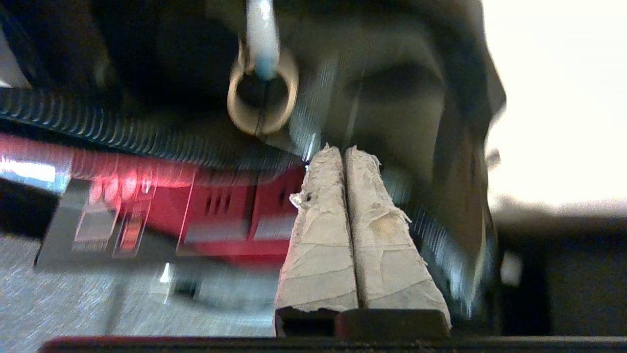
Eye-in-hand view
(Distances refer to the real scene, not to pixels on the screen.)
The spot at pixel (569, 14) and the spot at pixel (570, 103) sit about 3.6 inches from each other.
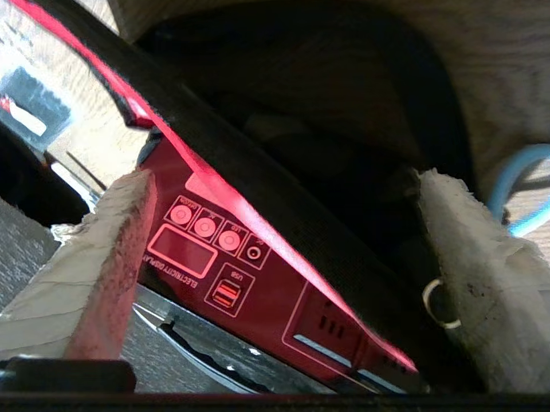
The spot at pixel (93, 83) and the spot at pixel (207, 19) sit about 7.5 inches from each other.
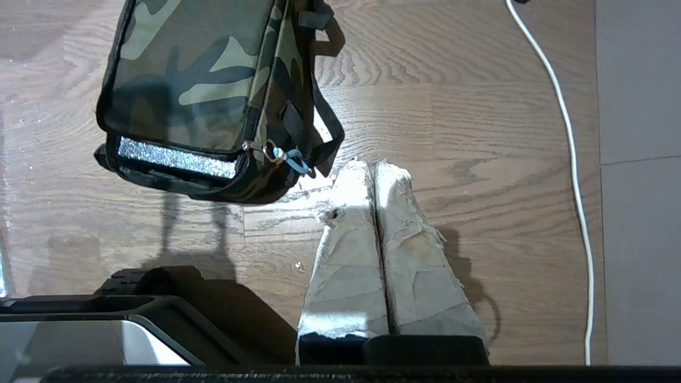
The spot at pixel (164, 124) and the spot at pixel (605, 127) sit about 25.8 inches from each other.
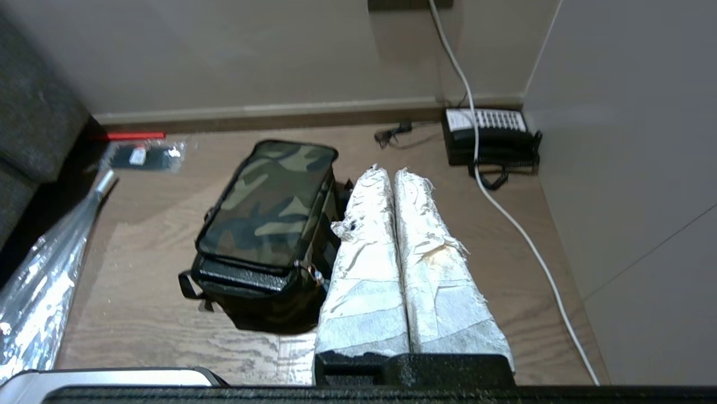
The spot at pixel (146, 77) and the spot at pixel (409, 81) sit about 25.4 inches from each other.
